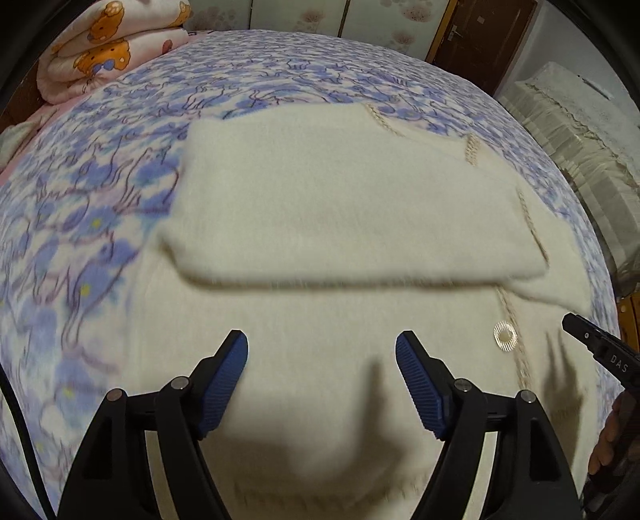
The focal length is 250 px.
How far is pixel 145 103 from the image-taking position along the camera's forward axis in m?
0.258

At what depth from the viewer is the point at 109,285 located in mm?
126

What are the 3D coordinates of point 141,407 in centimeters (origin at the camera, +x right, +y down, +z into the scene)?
(-6.0, 4.6, 5.8)

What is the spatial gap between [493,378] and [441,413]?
0.378 feet

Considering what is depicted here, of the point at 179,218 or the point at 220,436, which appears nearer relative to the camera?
the point at 220,436

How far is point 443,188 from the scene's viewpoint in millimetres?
216

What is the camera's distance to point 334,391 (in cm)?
12.0

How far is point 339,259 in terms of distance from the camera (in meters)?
0.154

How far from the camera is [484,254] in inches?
7.21

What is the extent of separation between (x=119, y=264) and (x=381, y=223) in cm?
19.9

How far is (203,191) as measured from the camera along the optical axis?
0.508 ft

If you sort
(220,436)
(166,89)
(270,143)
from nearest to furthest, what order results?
(220,436), (270,143), (166,89)

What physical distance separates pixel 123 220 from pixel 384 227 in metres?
0.217

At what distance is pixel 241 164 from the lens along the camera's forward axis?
0.592 ft

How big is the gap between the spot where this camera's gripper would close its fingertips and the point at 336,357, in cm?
1.6

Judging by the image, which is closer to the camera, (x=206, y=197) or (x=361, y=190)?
(x=206, y=197)

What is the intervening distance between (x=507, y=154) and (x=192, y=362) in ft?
1.941

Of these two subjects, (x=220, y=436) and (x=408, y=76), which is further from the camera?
(x=408, y=76)

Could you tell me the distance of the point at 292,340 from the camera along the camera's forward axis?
0.425ft

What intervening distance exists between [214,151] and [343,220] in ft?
0.428

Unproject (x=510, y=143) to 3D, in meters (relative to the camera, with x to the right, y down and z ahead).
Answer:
(0.495, -0.332, 0.424)

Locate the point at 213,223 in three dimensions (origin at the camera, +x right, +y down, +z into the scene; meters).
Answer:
(-0.067, -0.031, 0.146)

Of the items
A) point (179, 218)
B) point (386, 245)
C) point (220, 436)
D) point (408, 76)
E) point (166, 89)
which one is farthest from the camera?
point (408, 76)

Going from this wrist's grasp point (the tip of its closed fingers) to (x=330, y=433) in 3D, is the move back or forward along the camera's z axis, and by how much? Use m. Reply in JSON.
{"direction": "back", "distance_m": 0.022}

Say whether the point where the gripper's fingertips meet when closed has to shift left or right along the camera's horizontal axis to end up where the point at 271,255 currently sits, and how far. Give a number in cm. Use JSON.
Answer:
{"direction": "left", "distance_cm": 2.8}

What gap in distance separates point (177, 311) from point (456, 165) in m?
0.320

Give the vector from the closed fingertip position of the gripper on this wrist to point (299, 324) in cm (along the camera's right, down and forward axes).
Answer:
(-1.0, -0.5, 0.4)
